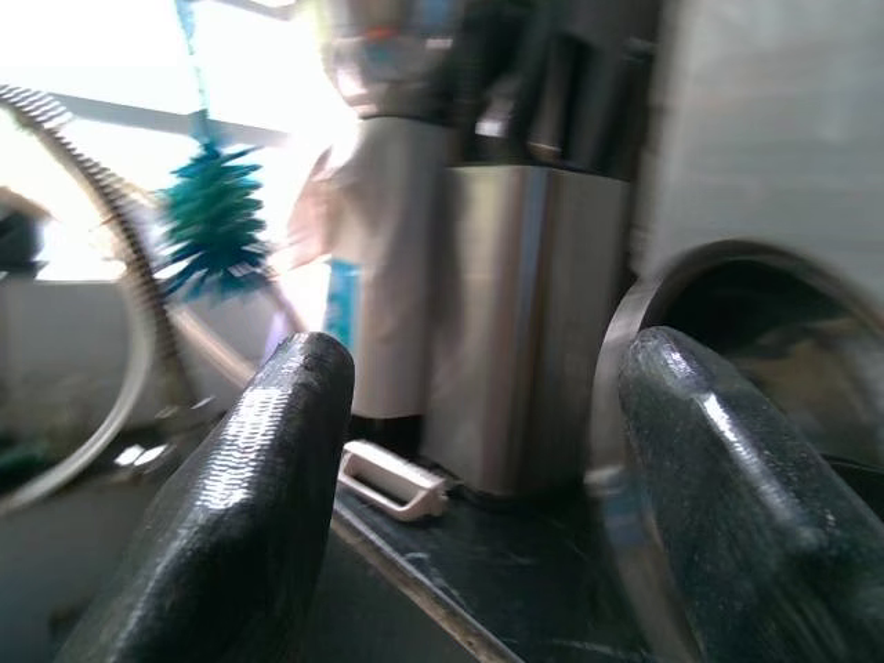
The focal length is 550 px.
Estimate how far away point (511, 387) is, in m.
0.357
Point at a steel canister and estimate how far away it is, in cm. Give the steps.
Position in the image: (518, 318)
Endpoints: (500, 495), (542, 168)
Apparent size = √((542 − 500)² + (495 − 168)²) = 330 px
Physical size ≈ 21.3 cm
Depth = focal length × physical size / apparent size = 550 × 21.3 / 330 = 35.5 cm
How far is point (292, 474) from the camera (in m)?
0.064
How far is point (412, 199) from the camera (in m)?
0.391
